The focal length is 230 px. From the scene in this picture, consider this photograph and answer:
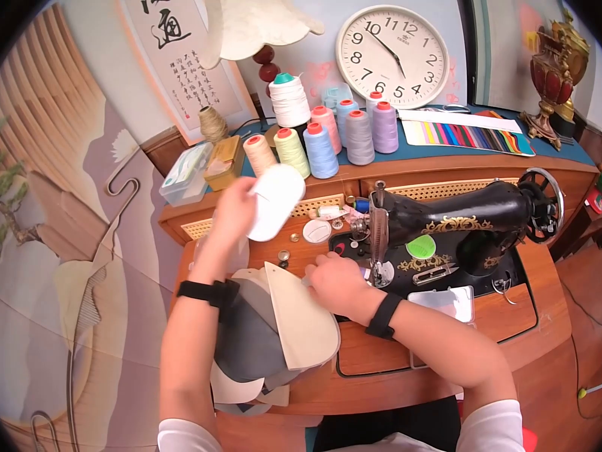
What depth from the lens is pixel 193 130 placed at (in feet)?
2.346

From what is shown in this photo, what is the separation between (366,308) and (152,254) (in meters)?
0.996

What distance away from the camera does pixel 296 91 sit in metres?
0.359

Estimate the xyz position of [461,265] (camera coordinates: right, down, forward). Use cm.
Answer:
(31.0, 7.0, 36.1)

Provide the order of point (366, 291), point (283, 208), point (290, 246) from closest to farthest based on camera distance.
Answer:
point (366, 291), point (283, 208), point (290, 246)

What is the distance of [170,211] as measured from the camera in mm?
542

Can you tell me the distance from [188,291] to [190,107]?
64.0 centimetres

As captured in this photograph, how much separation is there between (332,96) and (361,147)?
0.217 meters

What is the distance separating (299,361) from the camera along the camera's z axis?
295 mm

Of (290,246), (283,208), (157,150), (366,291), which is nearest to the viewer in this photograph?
(366,291)

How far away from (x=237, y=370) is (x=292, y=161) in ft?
1.210

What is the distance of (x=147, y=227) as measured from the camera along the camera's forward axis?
87.9 centimetres

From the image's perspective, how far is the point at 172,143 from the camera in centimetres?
76.7

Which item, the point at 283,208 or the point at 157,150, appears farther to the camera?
the point at 157,150

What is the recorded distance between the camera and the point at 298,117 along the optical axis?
395mm

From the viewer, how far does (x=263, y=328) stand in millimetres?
335

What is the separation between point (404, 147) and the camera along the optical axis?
455 mm

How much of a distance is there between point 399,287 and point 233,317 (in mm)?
299

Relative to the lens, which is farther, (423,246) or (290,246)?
(290,246)

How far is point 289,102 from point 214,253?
0.928ft

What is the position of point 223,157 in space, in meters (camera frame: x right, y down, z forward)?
(-0.185, -0.167, 0.515)

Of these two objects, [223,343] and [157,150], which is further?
[157,150]

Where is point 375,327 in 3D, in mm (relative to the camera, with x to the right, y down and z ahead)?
(96, 129, 267)
